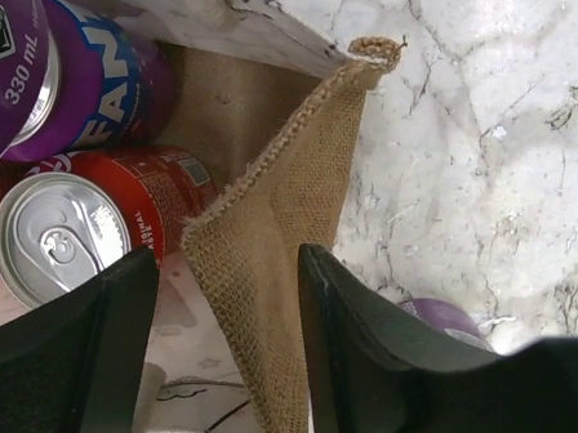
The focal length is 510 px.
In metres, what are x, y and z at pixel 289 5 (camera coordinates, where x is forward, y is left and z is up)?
(0.262, 0.000, 0.111)

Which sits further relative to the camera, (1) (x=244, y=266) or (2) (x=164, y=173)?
(2) (x=164, y=173)

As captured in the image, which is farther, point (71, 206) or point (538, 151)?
point (538, 151)

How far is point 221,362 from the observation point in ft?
0.61

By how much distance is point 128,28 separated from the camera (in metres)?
0.25

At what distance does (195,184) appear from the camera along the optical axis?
23.8 cm

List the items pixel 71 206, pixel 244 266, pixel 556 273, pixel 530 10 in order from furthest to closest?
pixel 556 273
pixel 530 10
pixel 71 206
pixel 244 266

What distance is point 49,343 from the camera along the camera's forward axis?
0.07m

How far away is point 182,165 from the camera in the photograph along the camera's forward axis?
0.24 metres

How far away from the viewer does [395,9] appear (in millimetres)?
258

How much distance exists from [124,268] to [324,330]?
50mm

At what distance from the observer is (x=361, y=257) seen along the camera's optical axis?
0.28m

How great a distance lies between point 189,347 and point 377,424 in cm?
13.8

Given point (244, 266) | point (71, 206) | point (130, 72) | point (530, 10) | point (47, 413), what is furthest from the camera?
point (530, 10)

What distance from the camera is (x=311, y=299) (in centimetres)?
11.8

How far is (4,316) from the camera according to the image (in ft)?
0.63

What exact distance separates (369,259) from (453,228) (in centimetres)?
4.7

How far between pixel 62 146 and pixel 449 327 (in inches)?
7.17

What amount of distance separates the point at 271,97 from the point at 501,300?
16.4 cm

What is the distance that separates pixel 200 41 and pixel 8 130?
0.583ft

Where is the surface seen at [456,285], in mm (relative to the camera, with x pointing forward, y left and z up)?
(280, -89, -37)

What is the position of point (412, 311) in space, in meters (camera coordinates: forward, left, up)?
(0.261, -0.061, -0.047)

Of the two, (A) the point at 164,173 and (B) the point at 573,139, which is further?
(B) the point at 573,139
